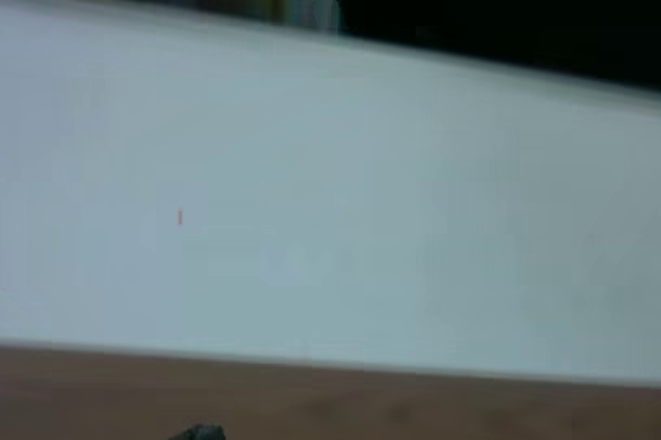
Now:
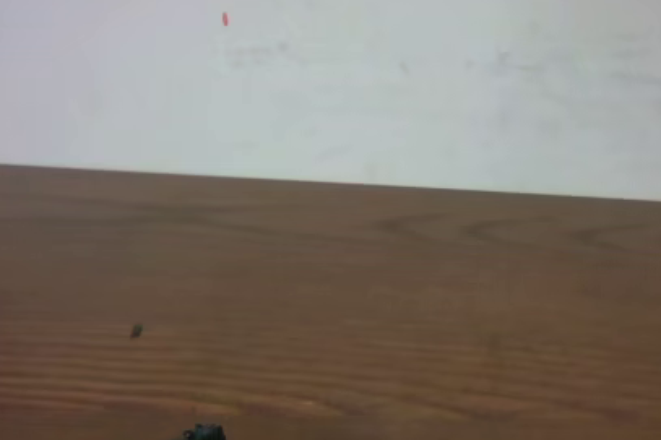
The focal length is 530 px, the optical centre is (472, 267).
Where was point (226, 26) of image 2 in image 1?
[179, 220]
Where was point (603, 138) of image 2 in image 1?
[515, 325]
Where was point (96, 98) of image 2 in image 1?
[38, 274]
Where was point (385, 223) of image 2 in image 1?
[311, 404]
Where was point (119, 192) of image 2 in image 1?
[43, 366]
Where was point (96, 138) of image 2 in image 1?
[29, 311]
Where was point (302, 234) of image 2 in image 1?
[228, 417]
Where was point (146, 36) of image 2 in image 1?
[101, 224]
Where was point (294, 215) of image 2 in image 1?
[222, 394]
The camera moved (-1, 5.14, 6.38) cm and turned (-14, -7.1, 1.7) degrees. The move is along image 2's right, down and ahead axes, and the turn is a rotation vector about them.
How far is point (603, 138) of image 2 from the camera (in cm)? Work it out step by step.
Match in image 1: (515, 325)
Lens distortion: small
Corrected for the turn = (515, 325) rotated by (14, 7.1, -1.7) degrees = (583, 192)
Shift in y = 192 - 138 = 54 px
Pixels from centre = 192 - 267 = -75 px
Depth = (focal length * move down - pixels from centre * move ahead) / shift = (530 * 5.14 - (-75) * 6.38) / 54 = (2724.2 - (-478.5)) / 54 = 3202.7 / 54 = 59.3 cm
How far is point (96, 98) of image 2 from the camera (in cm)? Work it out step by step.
Match in image 1: (38, 274)
Lens distortion: too large to triangulate
Estimated depth ~ 53.5 cm
